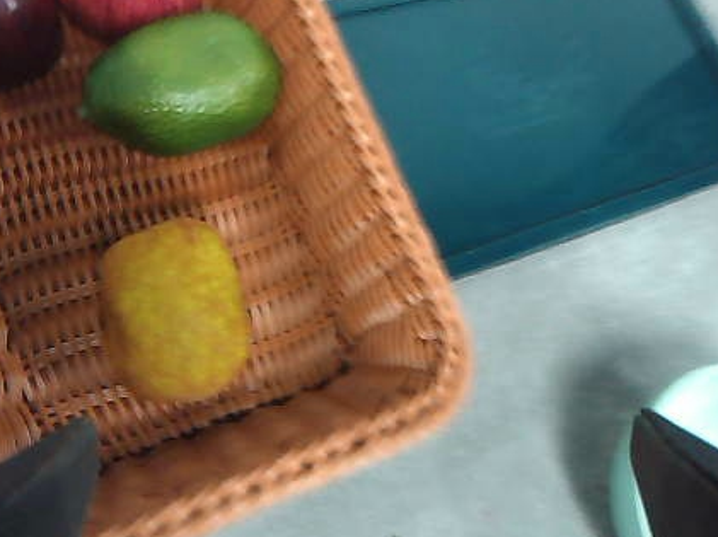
To end up at the green fruit @ 186,82, should the wicker basket @ 372,283 be nudged left or right?
Answer: Left
Which vertical direction in the frame gets the dark teal tray @ 544,98 over to the wicker basket @ 372,283?
Answer: Down
Which way, up or down in the image, would the yellowish fruit @ 176,309 have to slide to end up at the green fruit @ 186,82?
Answer: Up
In the camera view, which way is the dark teal tray @ 544,98 from the yellowish fruit @ 176,309: left or right?
Answer: Right
